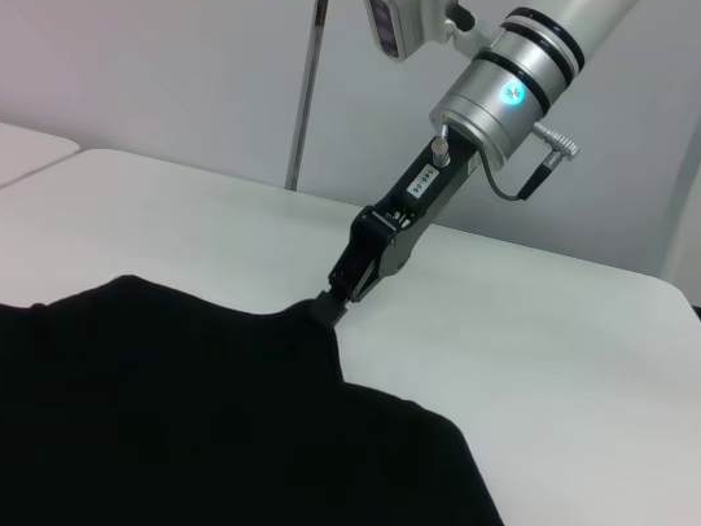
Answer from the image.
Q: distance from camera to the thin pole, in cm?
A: approx. 72.4cm
